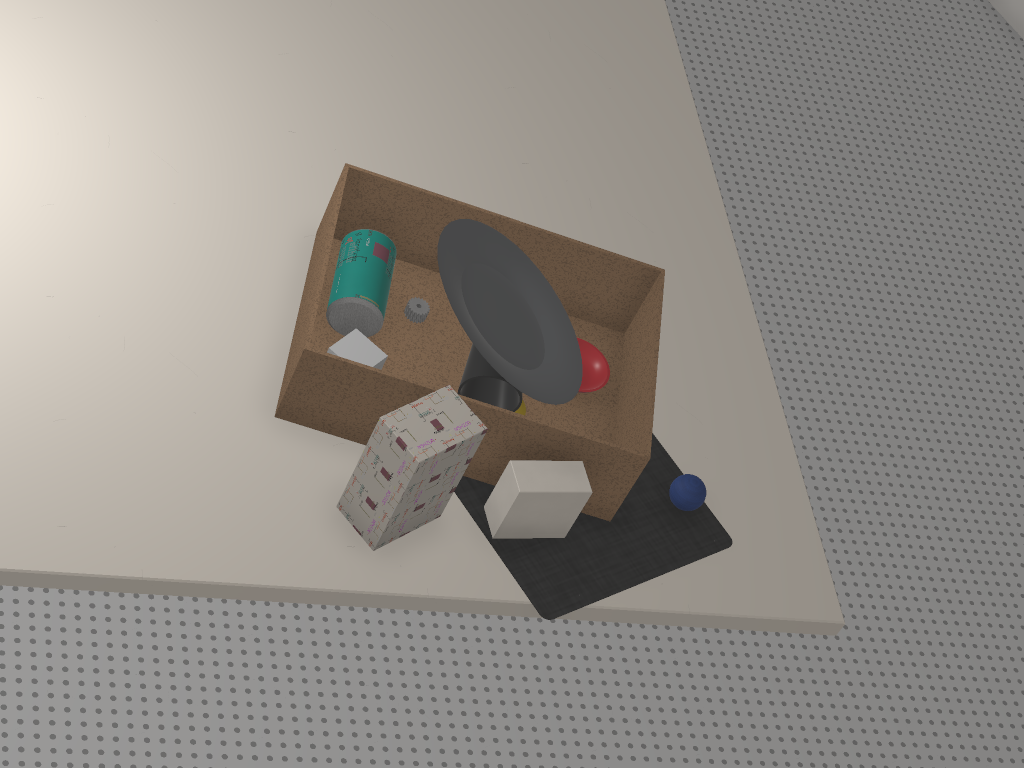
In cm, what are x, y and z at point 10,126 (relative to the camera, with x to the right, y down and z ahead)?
(-58.5, -30.0, 274.3)

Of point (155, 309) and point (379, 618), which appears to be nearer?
point (155, 309)

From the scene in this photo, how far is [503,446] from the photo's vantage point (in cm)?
260.0

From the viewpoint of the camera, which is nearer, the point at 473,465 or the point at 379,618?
the point at 473,465

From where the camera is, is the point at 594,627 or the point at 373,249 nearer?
the point at 373,249

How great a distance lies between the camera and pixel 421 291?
2.799 metres

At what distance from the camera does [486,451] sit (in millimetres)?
2609

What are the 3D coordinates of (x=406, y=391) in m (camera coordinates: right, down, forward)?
(-0.114, 0.008, 2.550)

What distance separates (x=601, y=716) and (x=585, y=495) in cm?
90.8

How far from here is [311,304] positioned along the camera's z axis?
8.498ft

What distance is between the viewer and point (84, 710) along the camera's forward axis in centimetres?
311.8

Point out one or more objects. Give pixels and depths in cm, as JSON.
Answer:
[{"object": "gear", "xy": [416, 310], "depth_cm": 275.4}, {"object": "plate", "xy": [510, 311], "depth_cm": 268.6}]

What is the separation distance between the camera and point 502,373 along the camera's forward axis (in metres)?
2.572

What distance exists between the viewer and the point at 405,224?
9.107ft

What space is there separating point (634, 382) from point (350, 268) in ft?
1.170

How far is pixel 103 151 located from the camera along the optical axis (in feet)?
9.087

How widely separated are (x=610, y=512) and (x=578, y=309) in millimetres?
302

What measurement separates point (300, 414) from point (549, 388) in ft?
0.923
